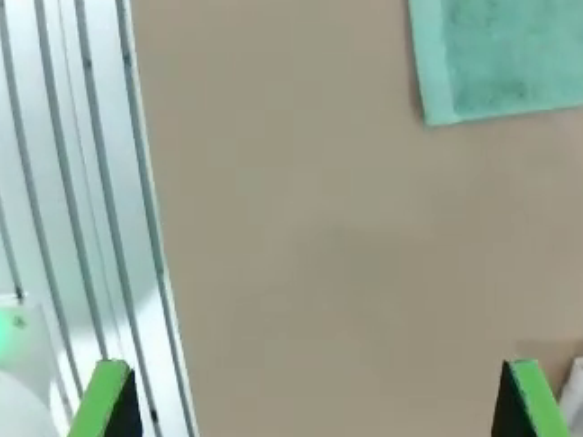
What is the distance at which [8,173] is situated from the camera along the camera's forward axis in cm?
46.6

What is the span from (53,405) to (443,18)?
43.9 centimetres

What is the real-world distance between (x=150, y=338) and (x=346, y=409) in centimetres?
19.2

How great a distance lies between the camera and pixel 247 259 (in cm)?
36.2

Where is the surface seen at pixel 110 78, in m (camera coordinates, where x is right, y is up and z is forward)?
(-0.130, 0.100, 0.451)

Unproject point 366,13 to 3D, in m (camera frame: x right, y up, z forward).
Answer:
(0.038, 0.106, 0.326)

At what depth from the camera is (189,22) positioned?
1.044 feet

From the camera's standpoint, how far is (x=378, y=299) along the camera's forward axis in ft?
1.25

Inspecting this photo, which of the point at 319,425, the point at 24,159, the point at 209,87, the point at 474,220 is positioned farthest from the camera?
the point at 24,159

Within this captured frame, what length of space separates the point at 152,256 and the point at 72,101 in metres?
0.13

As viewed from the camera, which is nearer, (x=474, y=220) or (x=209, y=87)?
(x=209, y=87)

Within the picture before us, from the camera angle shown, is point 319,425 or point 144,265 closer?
point 319,425

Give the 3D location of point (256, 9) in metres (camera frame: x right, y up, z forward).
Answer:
(-0.018, 0.105, 0.320)

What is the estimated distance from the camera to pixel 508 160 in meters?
0.36

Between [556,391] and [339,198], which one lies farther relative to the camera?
[556,391]

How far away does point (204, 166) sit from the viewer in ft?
1.12

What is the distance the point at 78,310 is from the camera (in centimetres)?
50.8

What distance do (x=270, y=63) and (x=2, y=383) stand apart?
35.8 cm

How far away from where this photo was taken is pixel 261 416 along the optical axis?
0.40 m

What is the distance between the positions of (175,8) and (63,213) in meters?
0.23

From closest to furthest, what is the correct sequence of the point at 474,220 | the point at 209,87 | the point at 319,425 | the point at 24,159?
the point at 209,87, the point at 474,220, the point at 319,425, the point at 24,159

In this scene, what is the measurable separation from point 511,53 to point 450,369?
199mm

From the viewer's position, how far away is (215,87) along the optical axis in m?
0.33
